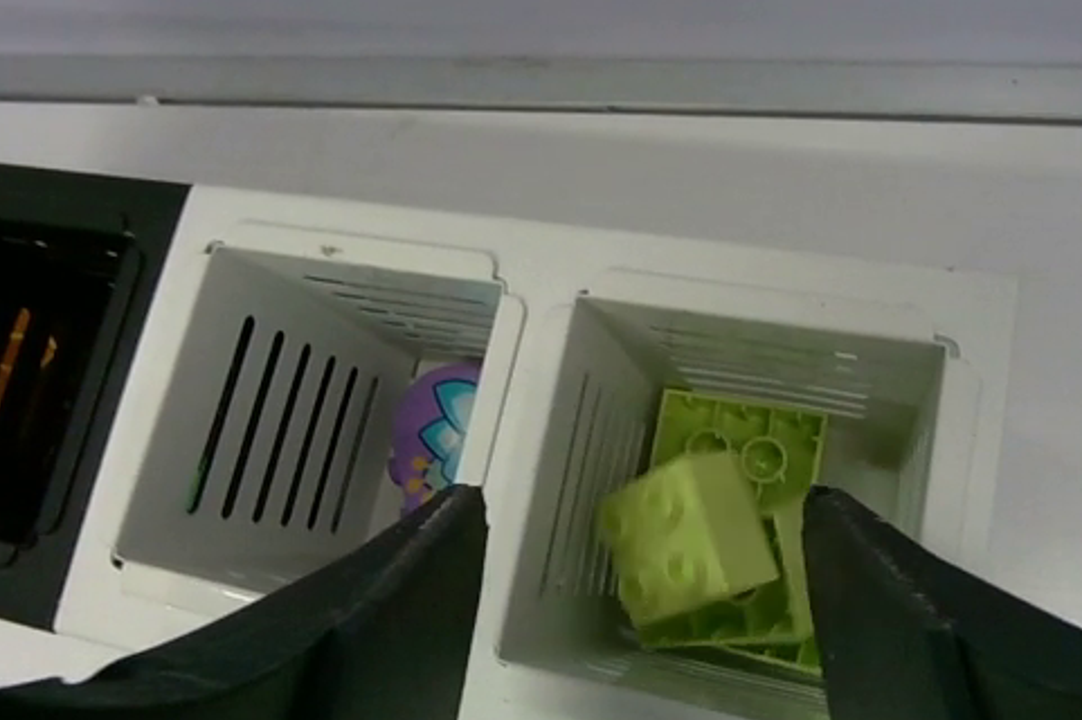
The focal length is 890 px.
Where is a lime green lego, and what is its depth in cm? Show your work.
Position in the image: (684, 536)
Endpoints: (614, 559), (756, 510)
Size in pixels = sqrt((756 - 614)**2 + (559 - 510)**2) = 150 px
True size ~ 3.5 cm
Depth = focal length * true size / size in pixels = 890 * 3.5 / 150 = 20.8 cm
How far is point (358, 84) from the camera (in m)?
0.385
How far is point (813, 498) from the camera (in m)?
0.145
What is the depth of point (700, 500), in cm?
20.1
